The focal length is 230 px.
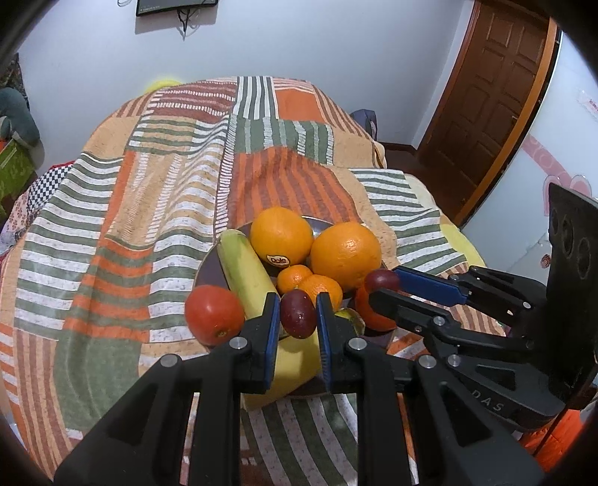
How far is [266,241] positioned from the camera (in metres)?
0.202

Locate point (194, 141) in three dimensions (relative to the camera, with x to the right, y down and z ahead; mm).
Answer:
(-190, -179, 355)

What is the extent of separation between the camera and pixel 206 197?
0.266 meters

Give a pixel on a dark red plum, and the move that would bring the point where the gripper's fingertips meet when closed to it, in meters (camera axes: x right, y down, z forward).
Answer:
[298,313], offset (-0.001, 0.002, -0.019)

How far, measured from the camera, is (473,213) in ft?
3.444

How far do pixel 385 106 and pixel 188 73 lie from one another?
1420 millimetres

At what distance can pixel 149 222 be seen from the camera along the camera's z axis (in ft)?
0.792

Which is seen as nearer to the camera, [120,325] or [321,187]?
[120,325]

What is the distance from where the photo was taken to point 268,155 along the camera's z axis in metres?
0.335

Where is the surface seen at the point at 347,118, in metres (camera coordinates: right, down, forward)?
(0.126, -0.328, 0.546)

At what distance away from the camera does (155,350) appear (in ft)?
0.505

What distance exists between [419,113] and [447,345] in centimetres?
224.0

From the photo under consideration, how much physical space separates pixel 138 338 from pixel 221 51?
1.265 meters

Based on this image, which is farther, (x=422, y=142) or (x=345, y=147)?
(x=422, y=142)

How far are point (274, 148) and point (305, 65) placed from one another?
112.6 cm

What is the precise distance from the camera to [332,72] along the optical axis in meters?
1.141

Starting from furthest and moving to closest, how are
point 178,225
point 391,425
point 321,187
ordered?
point 321,187 → point 178,225 → point 391,425

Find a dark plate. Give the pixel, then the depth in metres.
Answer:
(318,224), 0.267 metres

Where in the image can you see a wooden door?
(497, 93)

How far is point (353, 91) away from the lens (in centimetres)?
130.6
